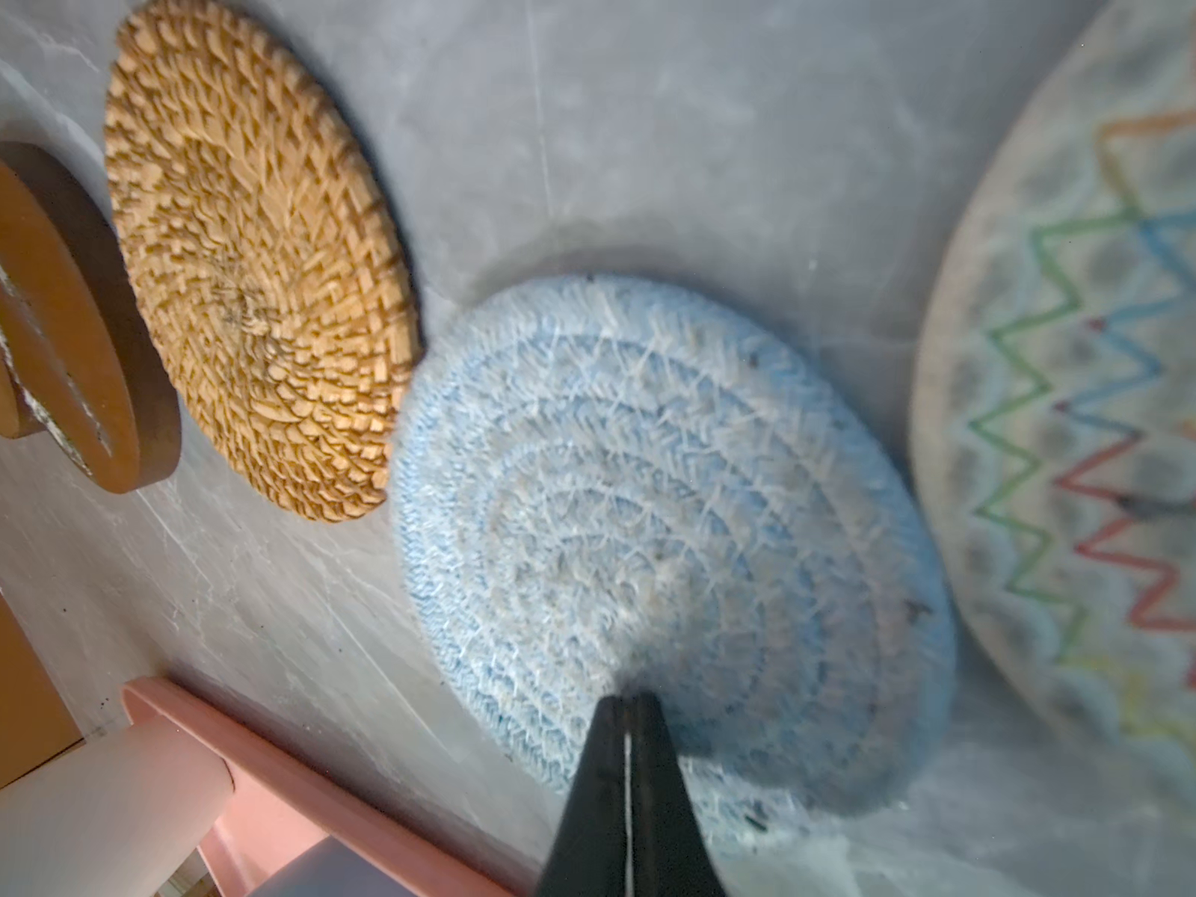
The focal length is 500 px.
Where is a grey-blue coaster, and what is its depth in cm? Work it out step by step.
Location: (636, 482)
Edges: (553, 277), (779, 834)
Apparent span = sqrt((779 - 553)^2 + (834 - 277)^2) = 601 px
Actual span: about 9.5 cm
Depth = focal length * actual span / apparent span = 500 * 9.5 / 601 = 7.9 cm
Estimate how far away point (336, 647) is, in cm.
16.5
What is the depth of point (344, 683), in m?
0.170
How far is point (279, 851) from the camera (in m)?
0.270
